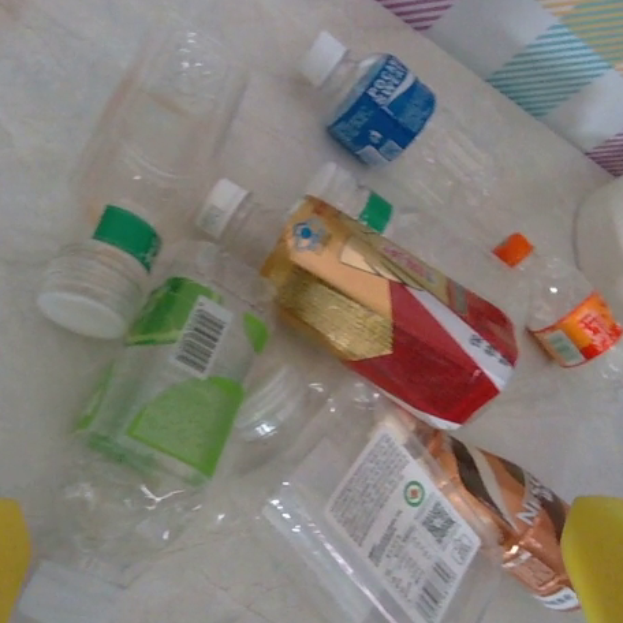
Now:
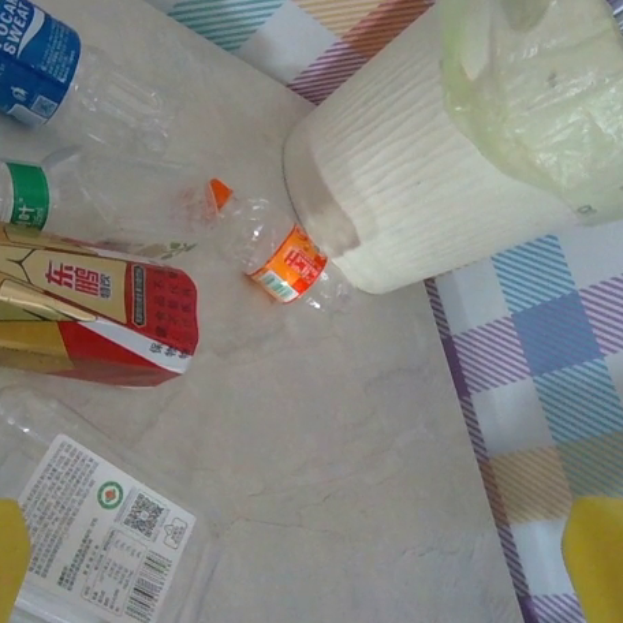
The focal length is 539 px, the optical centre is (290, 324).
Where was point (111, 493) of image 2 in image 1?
[414, 492]
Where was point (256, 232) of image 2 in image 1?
[553, 290]
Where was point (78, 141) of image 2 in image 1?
[408, 183]
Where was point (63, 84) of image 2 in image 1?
[413, 133]
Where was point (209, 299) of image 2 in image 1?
hidden
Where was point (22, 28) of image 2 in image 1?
[396, 84]
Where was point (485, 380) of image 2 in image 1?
out of view
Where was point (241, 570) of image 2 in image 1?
[490, 622]
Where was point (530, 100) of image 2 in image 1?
out of view
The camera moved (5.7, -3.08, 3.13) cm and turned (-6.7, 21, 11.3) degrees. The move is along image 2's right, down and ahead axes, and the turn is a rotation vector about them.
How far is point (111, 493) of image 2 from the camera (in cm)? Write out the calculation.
In image 1: (414, 492)
Lens distortion: small
Without the rotation = (414, 492) rotated by (6.7, -21, -11.3) degrees = (237, 415)
Shift in x = 237 - 111 = 126 px
Pixels from centre = 237 - 290 = -53 px
Depth = (focal length · move right - pixels from centre · move ahead) / shift = (539 · 5.7 - (-53) · 3.13) / 126 = (3072.3 - (-165.89)) / 126 = 3238.19 / 126 = 25.7 cm
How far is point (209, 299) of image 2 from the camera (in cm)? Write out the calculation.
In image 1: hidden, so can't triangulate
Estimated depth ≈ 41.5 cm
